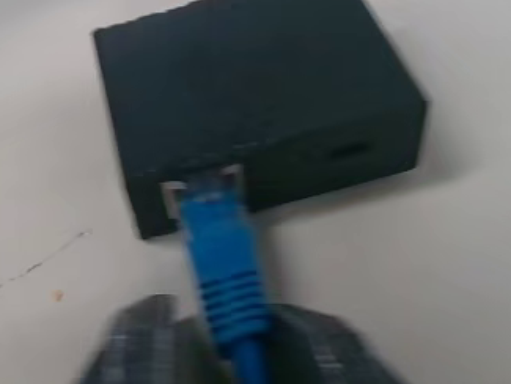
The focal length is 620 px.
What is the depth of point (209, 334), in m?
0.099
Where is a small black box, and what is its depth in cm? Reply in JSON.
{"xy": [280, 79], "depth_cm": 11.1}
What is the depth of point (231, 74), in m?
0.111
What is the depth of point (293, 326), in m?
0.084
